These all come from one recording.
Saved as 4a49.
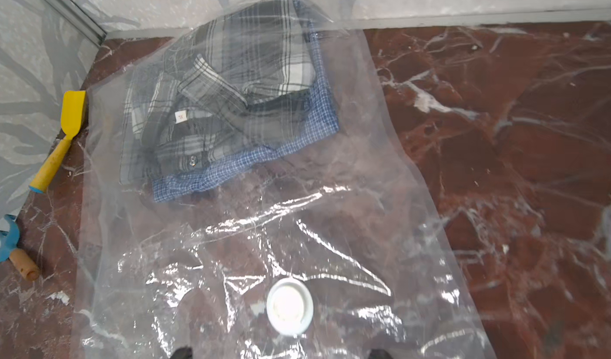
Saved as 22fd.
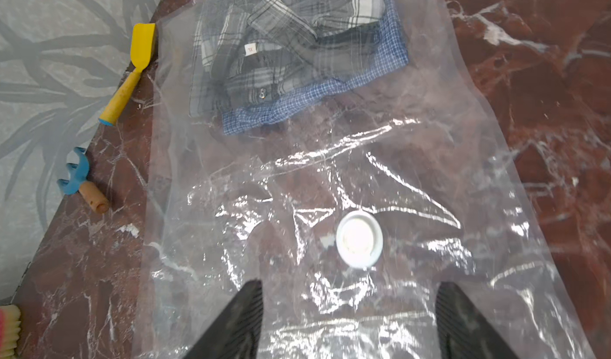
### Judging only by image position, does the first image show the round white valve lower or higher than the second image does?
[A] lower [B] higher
[A]

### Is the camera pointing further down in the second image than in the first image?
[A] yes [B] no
[A]

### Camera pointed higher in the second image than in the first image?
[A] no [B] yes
[A]

